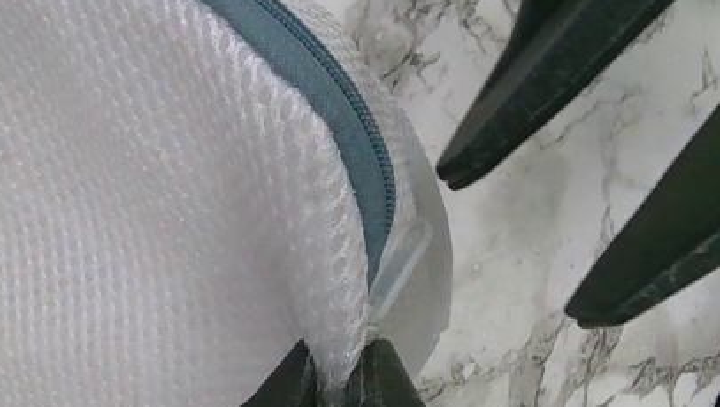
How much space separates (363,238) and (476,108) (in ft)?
0.093

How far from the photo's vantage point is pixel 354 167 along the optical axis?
0.122m

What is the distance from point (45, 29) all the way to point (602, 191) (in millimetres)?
252

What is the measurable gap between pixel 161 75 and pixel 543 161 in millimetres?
228

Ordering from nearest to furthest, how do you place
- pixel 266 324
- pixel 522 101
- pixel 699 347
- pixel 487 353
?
pixel 522 101 → pixel 266 324 → pixel 487 353 → pixel 699 347

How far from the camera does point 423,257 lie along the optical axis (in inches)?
5.96

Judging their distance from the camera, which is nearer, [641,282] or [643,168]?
[641,282]

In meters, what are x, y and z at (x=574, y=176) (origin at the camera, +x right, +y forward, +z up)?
(0.094, 0.335, 0.012)

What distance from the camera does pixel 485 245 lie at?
0.319 meters

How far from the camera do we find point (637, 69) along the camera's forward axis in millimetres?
353

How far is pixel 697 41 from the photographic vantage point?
1.196 ft

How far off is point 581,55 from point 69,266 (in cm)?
11.6

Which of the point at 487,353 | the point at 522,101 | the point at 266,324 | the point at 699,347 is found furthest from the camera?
the point at 699,347

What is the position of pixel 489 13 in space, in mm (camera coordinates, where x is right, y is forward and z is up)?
(57, 342, 83)

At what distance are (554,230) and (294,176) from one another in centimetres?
22.7

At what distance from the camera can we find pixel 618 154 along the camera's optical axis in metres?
0.342

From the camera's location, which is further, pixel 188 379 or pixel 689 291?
pixel 689 291

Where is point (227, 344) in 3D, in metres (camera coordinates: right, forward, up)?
(-0.026, 0.150, -0.028)

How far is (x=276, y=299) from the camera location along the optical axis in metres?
0.135

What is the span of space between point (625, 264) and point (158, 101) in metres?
0.085

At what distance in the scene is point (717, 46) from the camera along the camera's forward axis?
0.367 m

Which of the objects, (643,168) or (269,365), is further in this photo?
(643,168)

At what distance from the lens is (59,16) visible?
0.145 m
